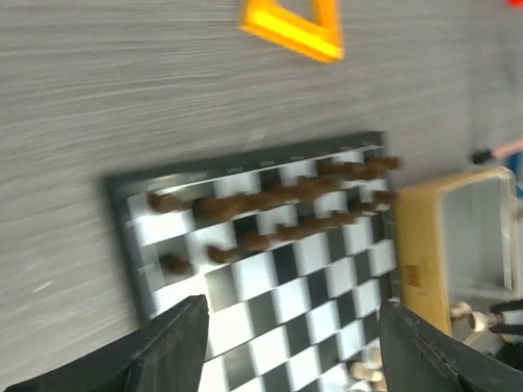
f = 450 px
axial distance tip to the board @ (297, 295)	0.138 m
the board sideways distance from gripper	right 0.002 m
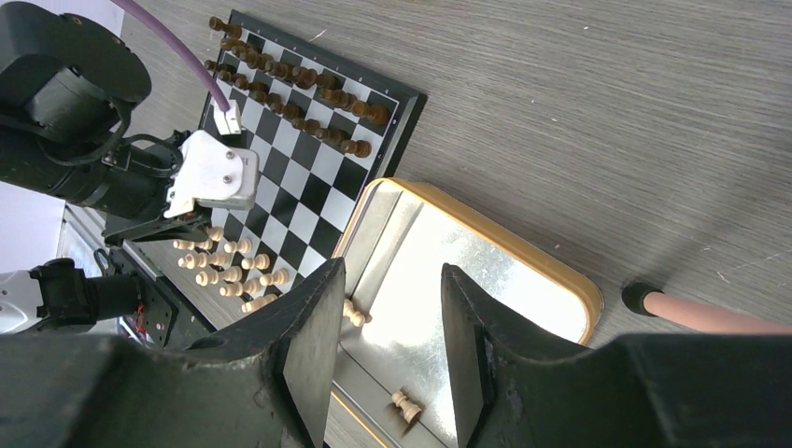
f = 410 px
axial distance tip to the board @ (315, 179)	0.202 m
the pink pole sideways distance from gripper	right 0.146 m
